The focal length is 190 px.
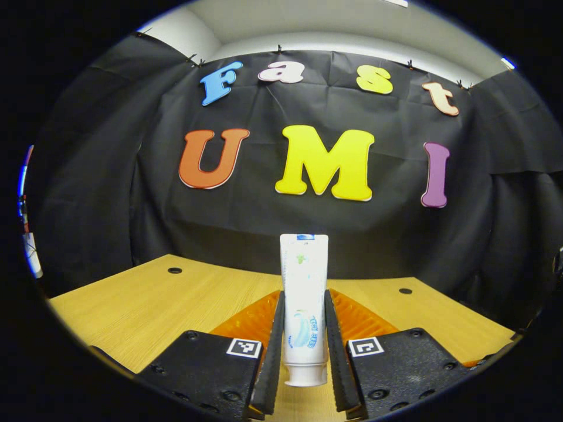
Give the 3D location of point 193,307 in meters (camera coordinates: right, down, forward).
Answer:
(-0.214, 0.248, 0.347)

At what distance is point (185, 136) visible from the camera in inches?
25.81

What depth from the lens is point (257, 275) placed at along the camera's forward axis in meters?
0.581

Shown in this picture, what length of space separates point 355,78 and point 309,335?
3.012 feet

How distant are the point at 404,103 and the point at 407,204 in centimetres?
51.2

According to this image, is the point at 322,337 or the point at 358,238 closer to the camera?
the point at 322,337

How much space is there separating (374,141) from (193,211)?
0.707 meters

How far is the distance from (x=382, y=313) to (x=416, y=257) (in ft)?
1.122

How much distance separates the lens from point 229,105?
64.5cm

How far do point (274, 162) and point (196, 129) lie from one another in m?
0.394

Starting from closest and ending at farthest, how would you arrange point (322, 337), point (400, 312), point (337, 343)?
point (337, 343) < point (322, 337) < point (400, 312)

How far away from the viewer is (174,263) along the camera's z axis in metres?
0.573

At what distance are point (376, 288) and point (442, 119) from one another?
2.840 feet

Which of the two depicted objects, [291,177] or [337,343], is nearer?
[337,343]

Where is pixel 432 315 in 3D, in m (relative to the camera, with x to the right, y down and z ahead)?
(0.381, 0.316, 0.293)

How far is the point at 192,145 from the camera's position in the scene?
65.2 centimetres

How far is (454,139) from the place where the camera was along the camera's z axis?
48.3 cm

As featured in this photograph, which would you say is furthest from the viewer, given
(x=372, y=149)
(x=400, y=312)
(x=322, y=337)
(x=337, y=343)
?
(x=372, y=149)

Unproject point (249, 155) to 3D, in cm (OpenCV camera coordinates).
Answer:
(-11.5, -21.9, 62.0)

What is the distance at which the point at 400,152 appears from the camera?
21.35 inches

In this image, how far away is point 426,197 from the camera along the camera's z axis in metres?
0.522

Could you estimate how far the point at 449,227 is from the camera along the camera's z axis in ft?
1.646
